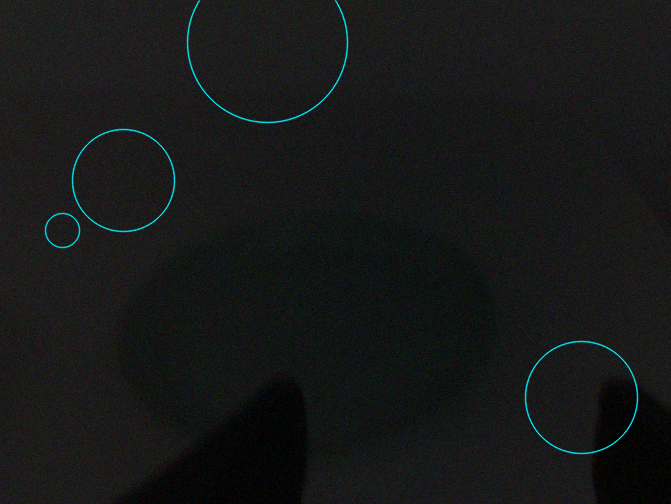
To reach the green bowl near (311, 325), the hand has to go left.
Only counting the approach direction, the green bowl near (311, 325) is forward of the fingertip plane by 20.5 centimeters.
